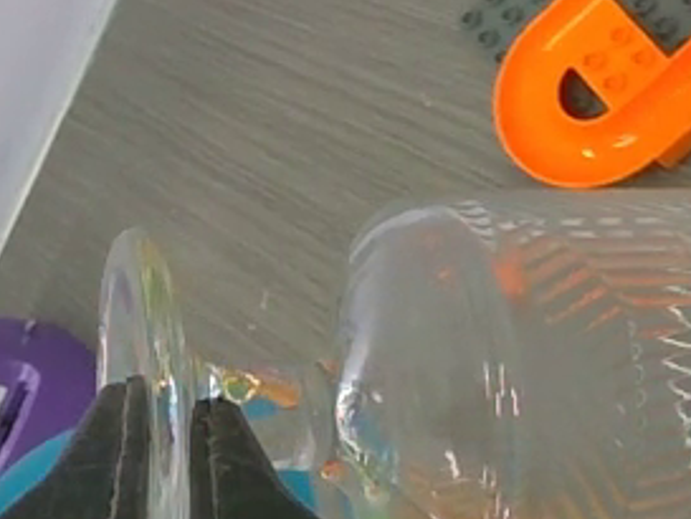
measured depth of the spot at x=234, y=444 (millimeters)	114
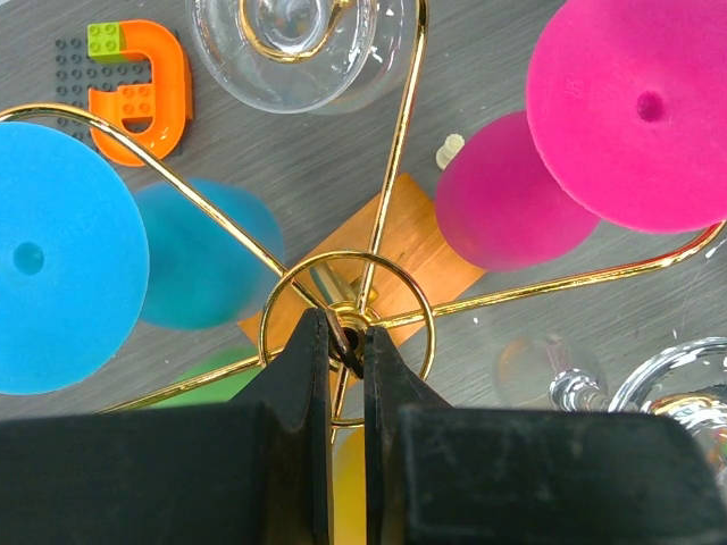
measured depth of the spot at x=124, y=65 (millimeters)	490
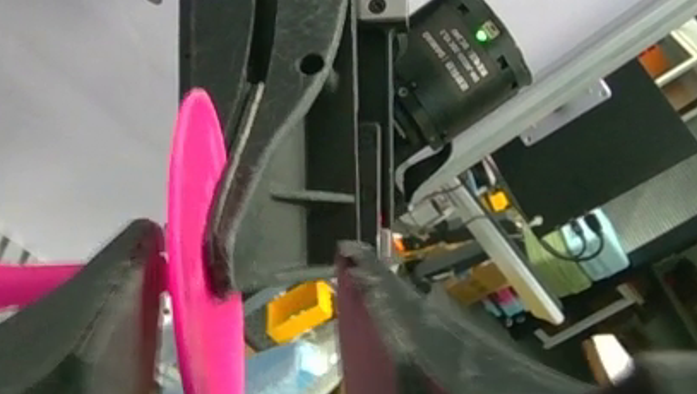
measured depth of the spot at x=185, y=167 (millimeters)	146
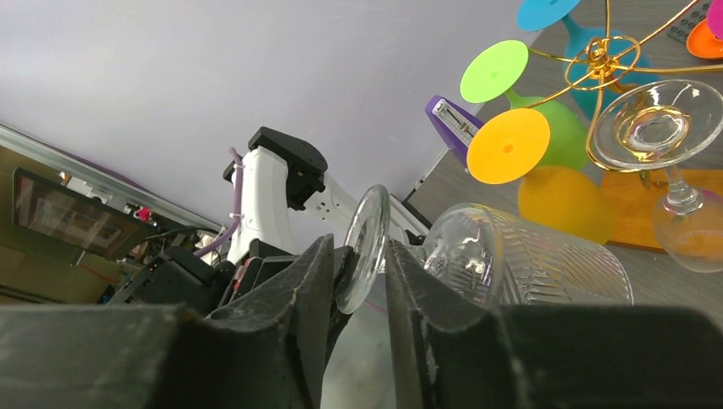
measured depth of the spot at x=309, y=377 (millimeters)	88
